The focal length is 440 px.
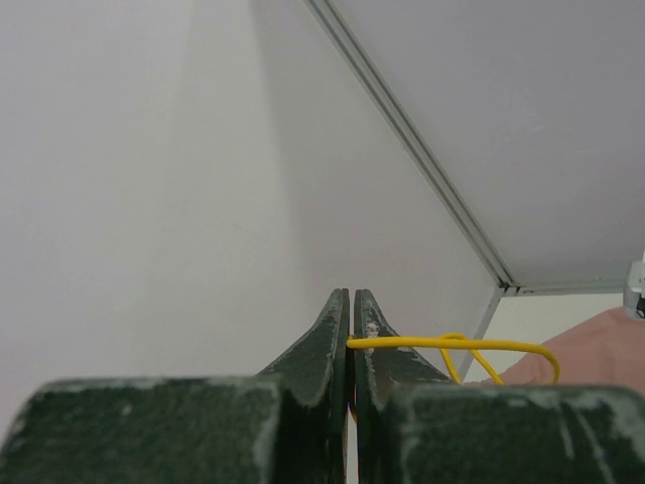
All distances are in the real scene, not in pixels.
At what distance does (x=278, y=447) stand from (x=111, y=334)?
55.3cm

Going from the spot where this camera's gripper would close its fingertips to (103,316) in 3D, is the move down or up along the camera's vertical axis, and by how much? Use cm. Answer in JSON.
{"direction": "down", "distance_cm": 6.7}

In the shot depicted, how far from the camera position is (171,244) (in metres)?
0.578

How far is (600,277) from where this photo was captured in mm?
794

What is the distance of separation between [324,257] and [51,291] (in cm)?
36.2

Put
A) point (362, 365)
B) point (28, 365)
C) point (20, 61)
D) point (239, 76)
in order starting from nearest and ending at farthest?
point (362, 365) → point (28, 365) → point (20, 61) → point (239, 76)

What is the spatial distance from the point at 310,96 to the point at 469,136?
0.960 feet

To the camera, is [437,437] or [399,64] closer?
[437,437]

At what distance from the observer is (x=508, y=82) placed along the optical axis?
663 millimetres

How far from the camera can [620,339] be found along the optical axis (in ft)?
2.017

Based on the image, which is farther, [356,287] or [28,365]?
[356,287]

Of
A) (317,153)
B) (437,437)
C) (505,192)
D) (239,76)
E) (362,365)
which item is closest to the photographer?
(437,437)

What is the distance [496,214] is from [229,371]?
1.925 ft

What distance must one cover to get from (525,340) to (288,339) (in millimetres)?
439

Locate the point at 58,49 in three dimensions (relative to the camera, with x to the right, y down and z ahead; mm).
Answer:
(-309, -226, 537)

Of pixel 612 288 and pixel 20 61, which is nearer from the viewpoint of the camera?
pixel 20 61

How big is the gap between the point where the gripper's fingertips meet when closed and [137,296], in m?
0.462

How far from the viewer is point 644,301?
24.8 cm

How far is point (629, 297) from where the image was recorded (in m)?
0.255

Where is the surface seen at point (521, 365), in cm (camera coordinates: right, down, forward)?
(33.0, 20.5, 69.3)

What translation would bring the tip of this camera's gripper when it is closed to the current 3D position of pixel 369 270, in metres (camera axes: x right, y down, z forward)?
(0.071, 0.030, 0.599)

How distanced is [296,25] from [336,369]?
0.763 metres

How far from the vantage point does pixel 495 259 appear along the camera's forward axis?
926mm

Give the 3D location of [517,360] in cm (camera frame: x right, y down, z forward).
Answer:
(34.6, 21.0, 74.3)

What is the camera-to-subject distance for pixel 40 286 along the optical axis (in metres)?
0.494

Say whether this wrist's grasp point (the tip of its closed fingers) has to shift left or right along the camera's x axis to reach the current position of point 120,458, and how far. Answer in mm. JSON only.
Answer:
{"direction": "left", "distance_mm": 25}

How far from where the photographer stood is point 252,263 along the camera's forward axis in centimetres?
63.4
